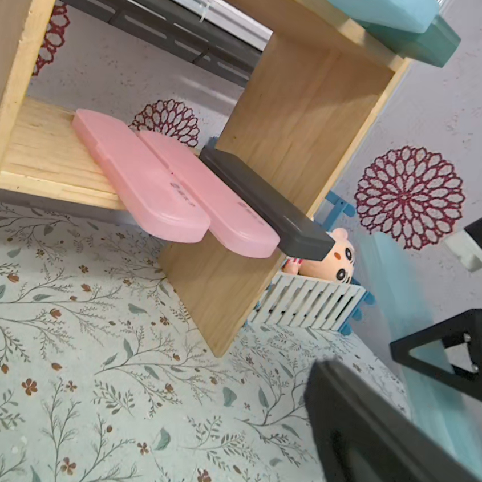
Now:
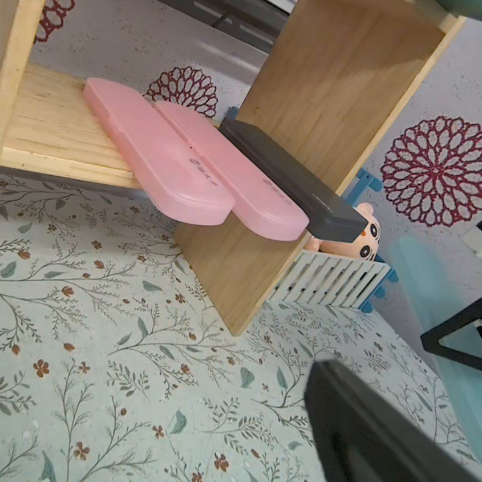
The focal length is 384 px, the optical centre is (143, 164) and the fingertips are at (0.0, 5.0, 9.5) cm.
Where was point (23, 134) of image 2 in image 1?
[17, 159]
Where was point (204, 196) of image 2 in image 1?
[183, 215]
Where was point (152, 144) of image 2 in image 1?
[135, 169]
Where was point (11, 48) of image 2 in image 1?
[11, 83]
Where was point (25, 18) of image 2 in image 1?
[24, 57]
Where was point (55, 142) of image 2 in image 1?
[46, 167]
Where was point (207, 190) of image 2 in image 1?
[186, 210]
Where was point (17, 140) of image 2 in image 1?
[12, 164]
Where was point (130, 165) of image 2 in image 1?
[115, 188]
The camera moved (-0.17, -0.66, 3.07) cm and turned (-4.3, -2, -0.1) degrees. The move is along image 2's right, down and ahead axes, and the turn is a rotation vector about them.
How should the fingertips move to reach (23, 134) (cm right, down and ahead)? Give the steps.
Match in image 1: (17, 159)
Lens distortion: small
Without the rotation = (17, 159) rotated by (4.3, 2, 0.1) degrees = (31, 130)
Parallax in x = 31 - 23 = 8 px, too small to triangulate
Depth ~ 29.3 cm
Right of the camera = (x - centre x) * depth / focal length = (23 - 143) * 29.3 / 384 = -9.2 cm
Down from the camera = (y - centre y) * depth / focal length = (134 - 164) * 29.3 / 384 = -2.3 cm
From the fingertips = (right, down, depth) - fingertips = (-9.2, -2.3, 29.3) - (0.0, 5.0, 9.5) = (-9.2, -7.3, 19.8) cm
Between the fingers? no
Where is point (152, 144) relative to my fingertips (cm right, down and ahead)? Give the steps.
Match in image 1: (135, 169)
Lens distortion: small
Without the rotation = (135, 169) rotated by (4.3, 2, 0.1) degrees = (148, 140)
Parallax in x = 148 - 152 = -4 px, too small to triangulate
Depth ~ 34.3 cm
Right of the camera = (x - centre x) * depth / focal length = (152 - 143) * 34.3 / 384 = 0.8 cm
Down from the camera = (y - centre y) * depth / focal length = (144 - 164) * 34.3 / 384 = -1.8 cm
From the fingertips = (right, down, depth) - fingertips = (0.8, -1.8, 34.3) - (0.0, 5.0, 9.5) = (0.8, -6.8, 24.8) cm
Between the fingers? no
